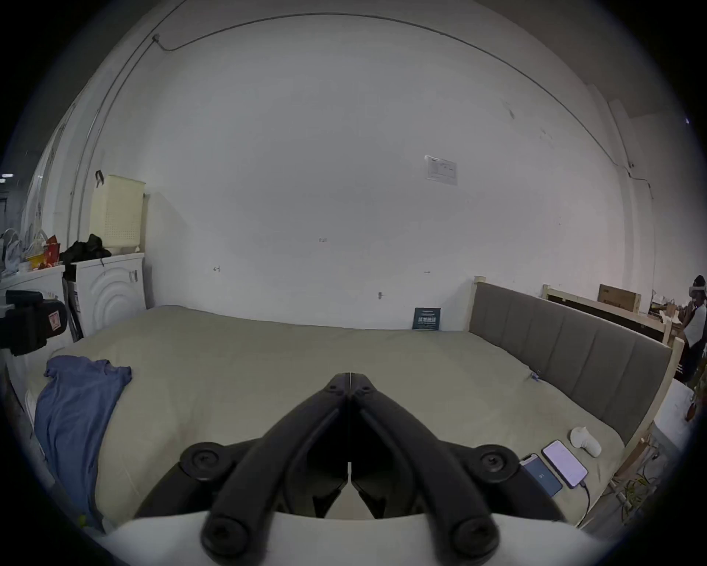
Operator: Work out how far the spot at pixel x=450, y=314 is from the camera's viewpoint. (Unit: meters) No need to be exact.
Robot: 1.21 m
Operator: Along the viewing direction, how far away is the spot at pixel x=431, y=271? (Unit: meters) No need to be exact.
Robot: 1.16 m
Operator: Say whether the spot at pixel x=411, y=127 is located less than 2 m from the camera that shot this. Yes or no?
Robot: yes
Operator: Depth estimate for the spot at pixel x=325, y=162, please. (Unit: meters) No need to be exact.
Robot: 1.03 m
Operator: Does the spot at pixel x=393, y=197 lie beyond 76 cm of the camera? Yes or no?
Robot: yes
